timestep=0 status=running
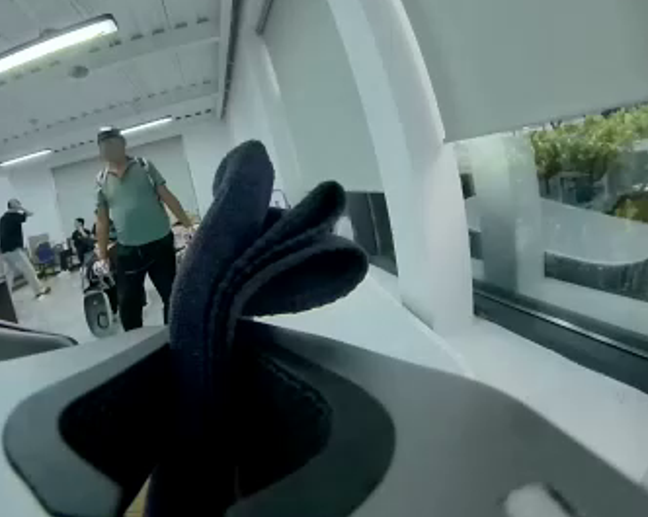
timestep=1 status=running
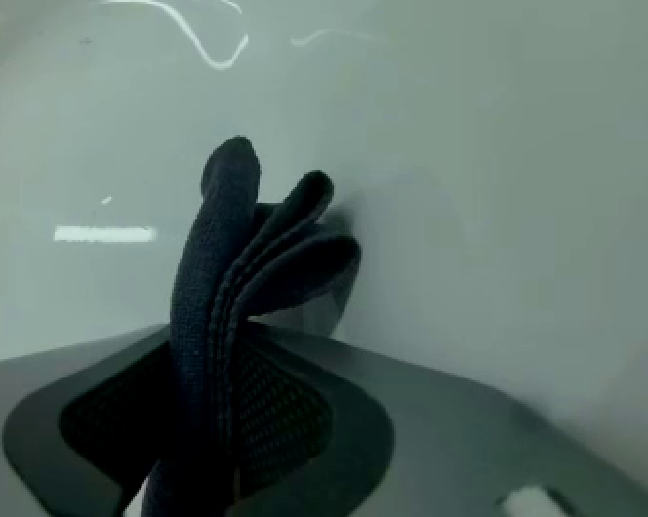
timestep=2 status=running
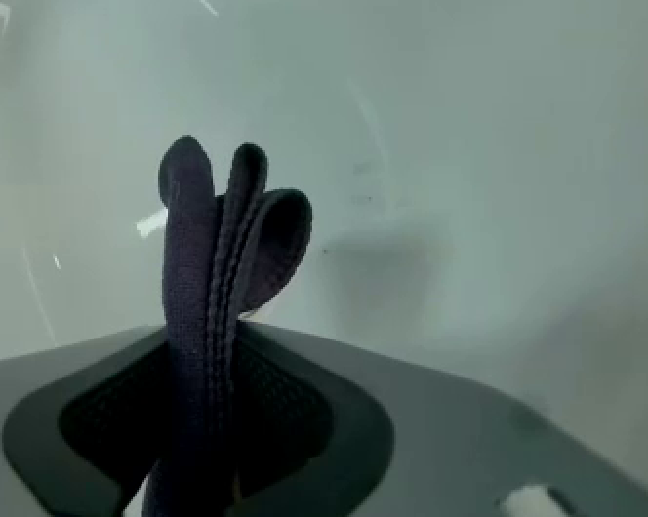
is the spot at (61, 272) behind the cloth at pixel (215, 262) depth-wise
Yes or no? yes
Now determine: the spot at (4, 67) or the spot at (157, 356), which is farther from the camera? the spot at (4, 67)
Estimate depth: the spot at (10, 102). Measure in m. 0.2 m
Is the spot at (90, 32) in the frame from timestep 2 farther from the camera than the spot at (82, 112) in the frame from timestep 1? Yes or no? yes
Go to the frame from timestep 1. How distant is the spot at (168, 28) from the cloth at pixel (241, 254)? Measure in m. 0.3 m
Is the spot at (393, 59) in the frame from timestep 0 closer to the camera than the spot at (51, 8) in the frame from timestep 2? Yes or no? no
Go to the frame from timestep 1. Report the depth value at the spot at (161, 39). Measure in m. 0.2 m
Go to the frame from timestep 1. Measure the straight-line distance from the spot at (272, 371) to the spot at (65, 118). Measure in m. 0.3 m
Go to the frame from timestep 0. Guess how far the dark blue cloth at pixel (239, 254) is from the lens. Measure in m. 0.1 m
